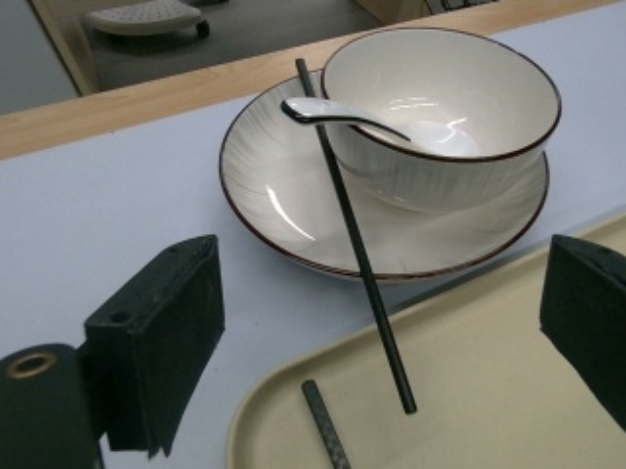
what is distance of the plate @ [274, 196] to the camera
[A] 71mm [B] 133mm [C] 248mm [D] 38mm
C

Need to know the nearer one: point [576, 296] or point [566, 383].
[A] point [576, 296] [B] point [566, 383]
A

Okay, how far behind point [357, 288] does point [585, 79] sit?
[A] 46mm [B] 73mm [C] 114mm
C

